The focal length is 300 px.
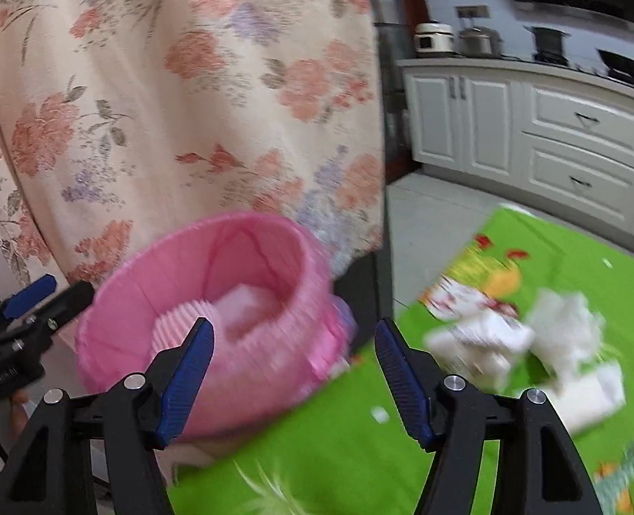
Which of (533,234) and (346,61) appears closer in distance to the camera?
(533,234)

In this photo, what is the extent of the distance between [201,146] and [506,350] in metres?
0.416

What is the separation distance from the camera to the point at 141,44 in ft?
0.883

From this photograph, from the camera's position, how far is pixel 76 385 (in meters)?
0.331

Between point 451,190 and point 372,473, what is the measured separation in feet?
5.969

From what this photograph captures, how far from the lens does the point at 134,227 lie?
351mm

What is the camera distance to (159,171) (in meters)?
0.365

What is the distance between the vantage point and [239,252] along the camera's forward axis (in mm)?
351

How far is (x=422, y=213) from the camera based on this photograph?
155.8 centimetres

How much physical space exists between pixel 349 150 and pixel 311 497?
0.534m

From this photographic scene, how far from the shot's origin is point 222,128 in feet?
1.177

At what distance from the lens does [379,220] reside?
25.85 inches

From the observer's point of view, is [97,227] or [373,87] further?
[373,87]

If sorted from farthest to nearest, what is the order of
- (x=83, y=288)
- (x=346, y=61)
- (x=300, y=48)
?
(x=346, y=61), (x=300, y=48), (x=83, y=288)

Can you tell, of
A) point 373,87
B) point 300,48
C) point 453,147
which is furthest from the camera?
point 453,147

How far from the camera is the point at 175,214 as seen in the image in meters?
0.403

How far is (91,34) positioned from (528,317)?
576 millimetres

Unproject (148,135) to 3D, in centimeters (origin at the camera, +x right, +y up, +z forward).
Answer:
(-22.7, 16.6, 33.4)

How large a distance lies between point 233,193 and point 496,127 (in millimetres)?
1516

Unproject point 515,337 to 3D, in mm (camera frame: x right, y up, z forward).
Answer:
(133, -54, 161)

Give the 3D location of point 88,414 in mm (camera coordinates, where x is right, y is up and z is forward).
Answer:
(-64, -46, 57)

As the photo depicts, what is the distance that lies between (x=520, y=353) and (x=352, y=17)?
581mm

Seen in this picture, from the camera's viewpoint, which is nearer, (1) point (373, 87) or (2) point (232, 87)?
(2) point (232, 87)
